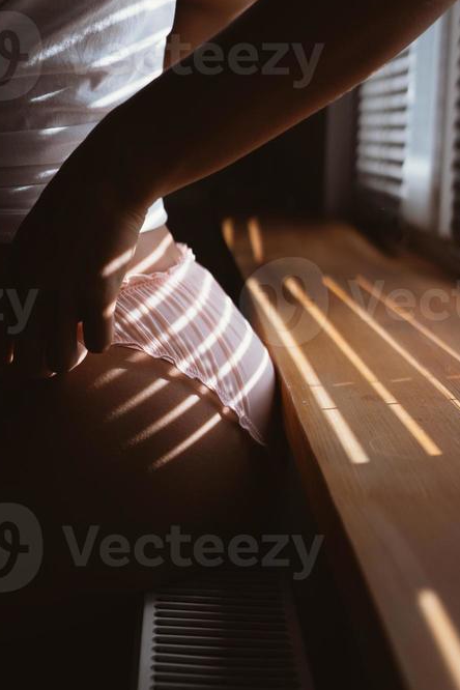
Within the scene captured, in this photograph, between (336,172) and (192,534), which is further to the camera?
(336,172)

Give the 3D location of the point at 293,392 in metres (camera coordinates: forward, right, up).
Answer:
(0.88, 0.06, -0.05)

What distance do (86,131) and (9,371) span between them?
0.24 meters

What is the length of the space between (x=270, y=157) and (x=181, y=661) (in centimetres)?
206

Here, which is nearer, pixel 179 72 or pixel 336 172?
pixel 179 72

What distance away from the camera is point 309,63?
58cm

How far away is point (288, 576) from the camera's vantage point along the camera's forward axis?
34.5 inches

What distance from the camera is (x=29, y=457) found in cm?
73

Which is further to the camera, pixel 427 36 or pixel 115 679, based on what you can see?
pixel 427 36

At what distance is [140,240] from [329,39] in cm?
34

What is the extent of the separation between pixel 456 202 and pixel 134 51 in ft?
3.03

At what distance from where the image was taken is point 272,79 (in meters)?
0.59

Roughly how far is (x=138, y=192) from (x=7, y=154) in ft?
0.73

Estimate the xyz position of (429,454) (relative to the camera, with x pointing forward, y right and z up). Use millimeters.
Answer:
(715, 157, -86)

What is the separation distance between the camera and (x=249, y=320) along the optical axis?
1.29m

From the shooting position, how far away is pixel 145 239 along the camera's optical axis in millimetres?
876

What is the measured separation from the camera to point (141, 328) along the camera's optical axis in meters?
0.80

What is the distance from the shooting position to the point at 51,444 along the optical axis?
0.74 metres

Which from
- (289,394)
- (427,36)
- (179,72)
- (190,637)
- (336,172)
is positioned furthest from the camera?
(336,172)

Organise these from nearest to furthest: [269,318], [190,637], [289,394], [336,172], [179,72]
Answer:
[179,72], [190,637], [289,394], [269,318], [336,172]

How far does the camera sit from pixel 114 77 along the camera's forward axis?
0.82m

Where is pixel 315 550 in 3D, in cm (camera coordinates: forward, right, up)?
(97, 9, -22)

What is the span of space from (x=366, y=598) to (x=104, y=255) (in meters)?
0.28
